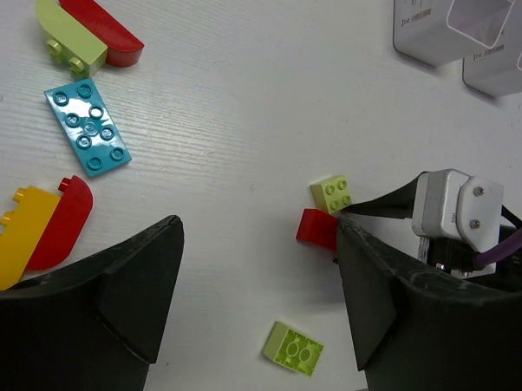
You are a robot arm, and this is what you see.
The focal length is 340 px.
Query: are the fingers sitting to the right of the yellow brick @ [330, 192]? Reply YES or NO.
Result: NO.
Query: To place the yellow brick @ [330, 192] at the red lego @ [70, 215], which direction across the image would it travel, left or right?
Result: Left.
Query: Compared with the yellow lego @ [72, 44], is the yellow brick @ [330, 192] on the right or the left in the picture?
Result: Right.
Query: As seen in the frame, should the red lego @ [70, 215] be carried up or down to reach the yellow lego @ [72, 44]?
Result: Up.
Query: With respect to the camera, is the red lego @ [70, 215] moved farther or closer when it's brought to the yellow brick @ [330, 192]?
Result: Farther.
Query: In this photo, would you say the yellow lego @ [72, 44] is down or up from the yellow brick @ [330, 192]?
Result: Up.
